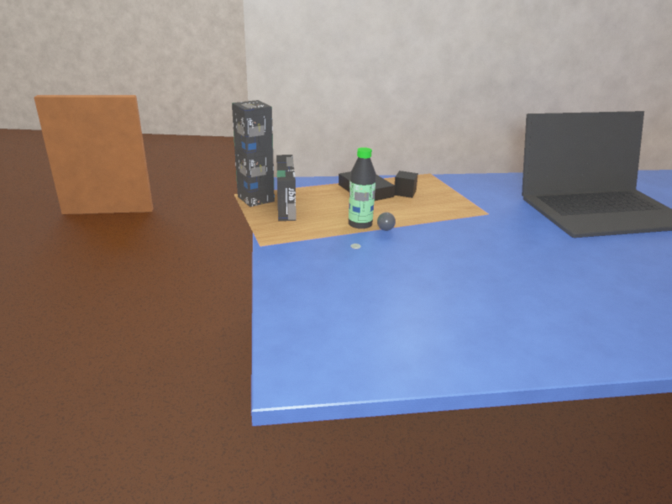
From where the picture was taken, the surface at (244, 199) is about 1.23 m away.
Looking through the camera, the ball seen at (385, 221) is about 1.10 m away.
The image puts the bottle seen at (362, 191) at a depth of 1.09 m.
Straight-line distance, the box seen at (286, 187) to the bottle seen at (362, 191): 0.16 m.
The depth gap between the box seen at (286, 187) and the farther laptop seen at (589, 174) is 0.21 m.
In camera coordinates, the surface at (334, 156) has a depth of 1.71 m.
